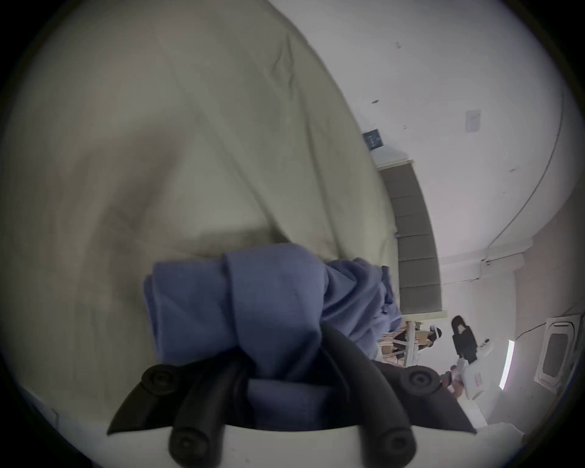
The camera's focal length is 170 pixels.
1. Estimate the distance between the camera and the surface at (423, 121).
83.4cm
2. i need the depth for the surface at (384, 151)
120.9cm
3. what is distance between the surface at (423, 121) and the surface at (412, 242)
90.3cm
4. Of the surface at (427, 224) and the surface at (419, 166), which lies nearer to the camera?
The surface at (427, 224)
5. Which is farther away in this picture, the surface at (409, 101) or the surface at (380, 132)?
The surface at (380, 132)
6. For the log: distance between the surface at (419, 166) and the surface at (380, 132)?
52.8cm
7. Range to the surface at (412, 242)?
91.4cm
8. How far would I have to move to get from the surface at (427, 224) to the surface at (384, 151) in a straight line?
70.9cm
